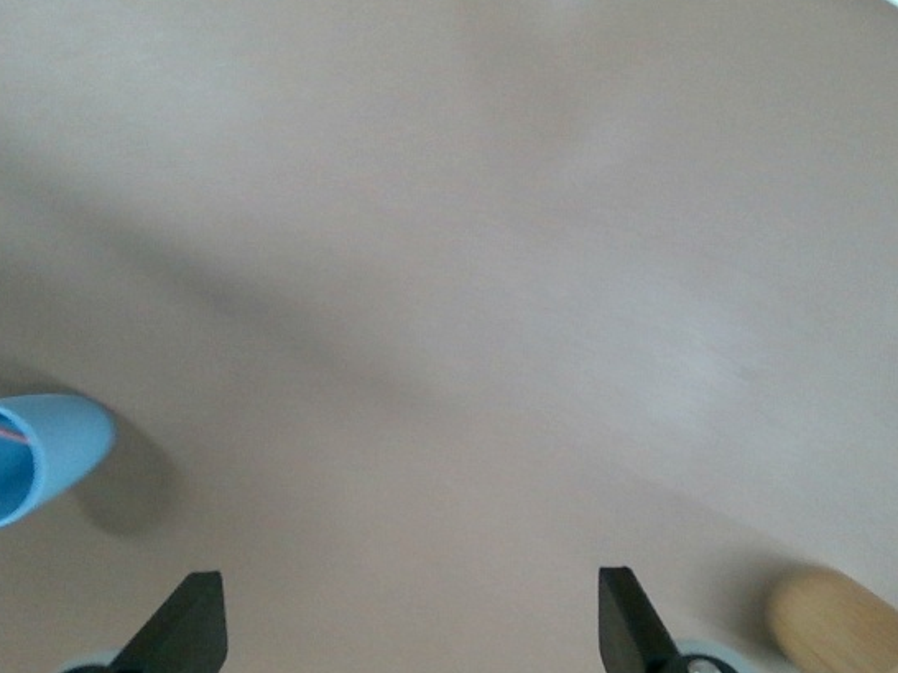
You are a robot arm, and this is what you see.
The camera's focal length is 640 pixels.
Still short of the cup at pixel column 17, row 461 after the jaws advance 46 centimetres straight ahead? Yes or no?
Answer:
no
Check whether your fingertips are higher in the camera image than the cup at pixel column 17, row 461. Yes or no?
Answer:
No.
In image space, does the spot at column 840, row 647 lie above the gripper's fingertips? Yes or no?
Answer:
No.
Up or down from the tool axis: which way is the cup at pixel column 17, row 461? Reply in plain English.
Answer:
Shift down.
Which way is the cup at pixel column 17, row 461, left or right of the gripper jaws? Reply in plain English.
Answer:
Pretty sure it's left.
